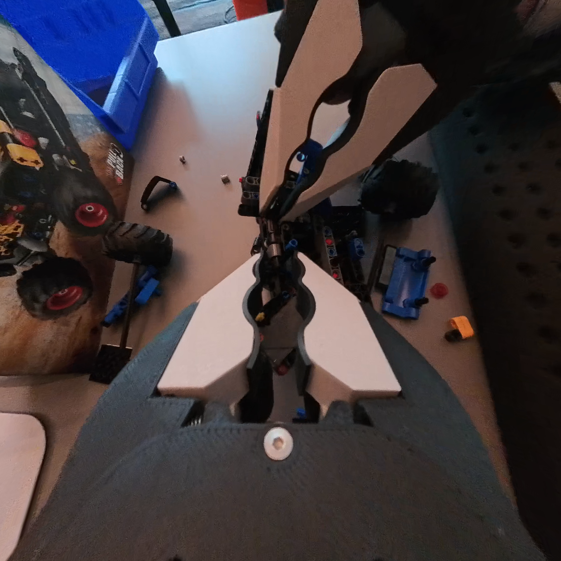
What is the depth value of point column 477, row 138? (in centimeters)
About 19.8 cm

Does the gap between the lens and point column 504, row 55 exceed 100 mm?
Yes

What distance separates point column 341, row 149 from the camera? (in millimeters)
About 122 mm

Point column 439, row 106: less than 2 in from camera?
No

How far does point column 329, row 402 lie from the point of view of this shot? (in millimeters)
About 69 mm

